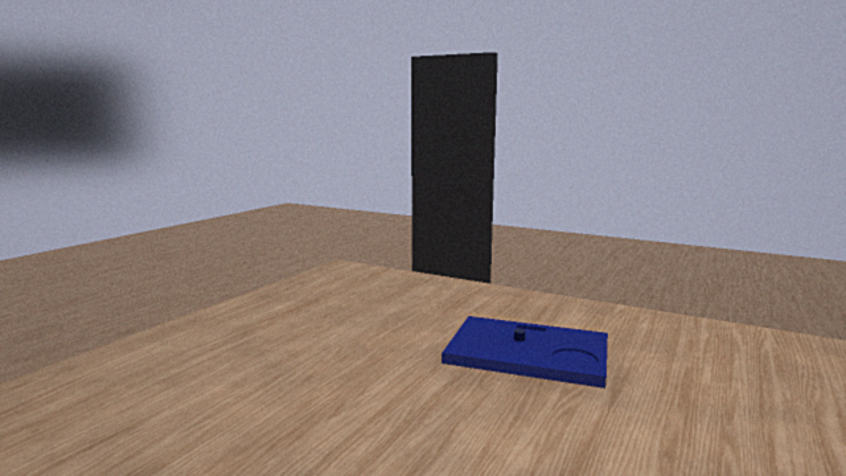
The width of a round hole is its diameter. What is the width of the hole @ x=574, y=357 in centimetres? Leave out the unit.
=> 4.5
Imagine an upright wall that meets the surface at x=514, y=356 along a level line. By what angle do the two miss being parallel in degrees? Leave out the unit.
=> 89
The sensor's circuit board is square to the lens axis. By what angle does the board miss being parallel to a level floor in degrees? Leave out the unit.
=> 77
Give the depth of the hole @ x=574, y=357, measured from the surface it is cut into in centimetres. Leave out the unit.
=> 0.3
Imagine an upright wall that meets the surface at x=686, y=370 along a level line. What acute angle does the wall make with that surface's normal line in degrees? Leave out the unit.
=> 0
